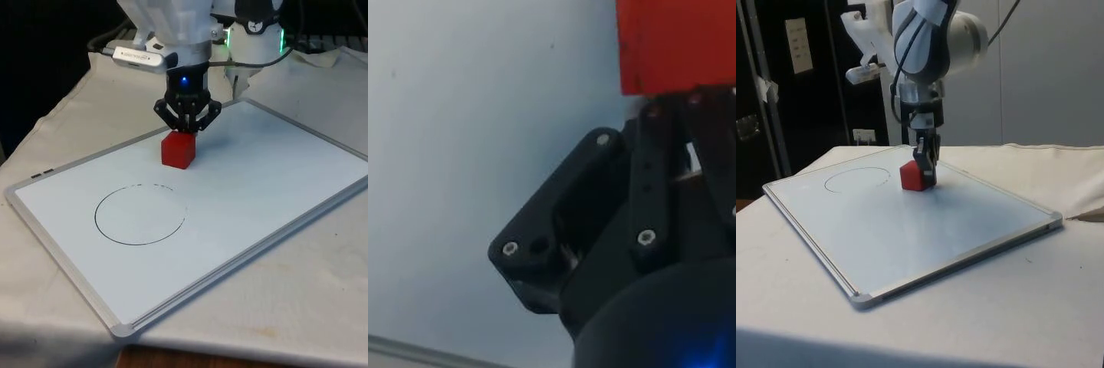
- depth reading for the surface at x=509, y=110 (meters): 0.302
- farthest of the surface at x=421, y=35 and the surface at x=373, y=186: surface at x=373, y=186
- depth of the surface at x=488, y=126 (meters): 0.310
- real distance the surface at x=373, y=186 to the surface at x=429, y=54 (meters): 0.085
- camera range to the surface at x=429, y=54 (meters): 0.284
